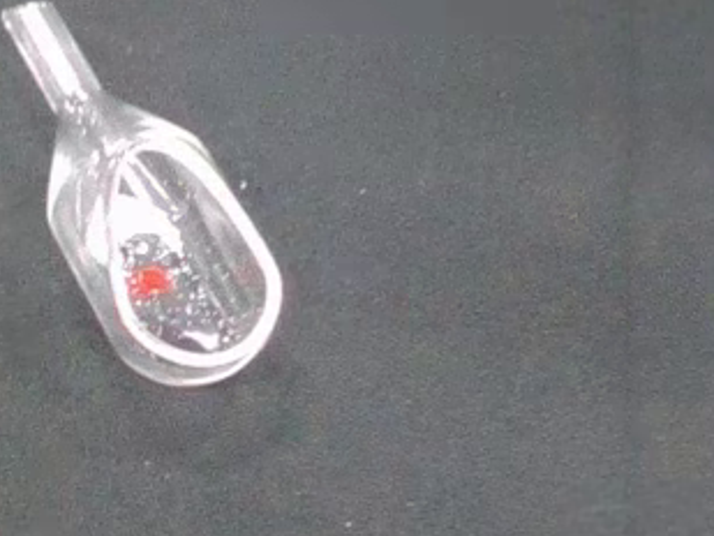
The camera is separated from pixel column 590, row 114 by 14.4 inches.
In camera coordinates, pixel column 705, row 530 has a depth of 11.6 inches.
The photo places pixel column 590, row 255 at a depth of 13.2 inches.
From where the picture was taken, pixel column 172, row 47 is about 13.7 inches away.
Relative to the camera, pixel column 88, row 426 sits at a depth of 11.0 inches.
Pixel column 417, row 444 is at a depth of 11.5 inches.
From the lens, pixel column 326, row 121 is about 13.5 inches away.
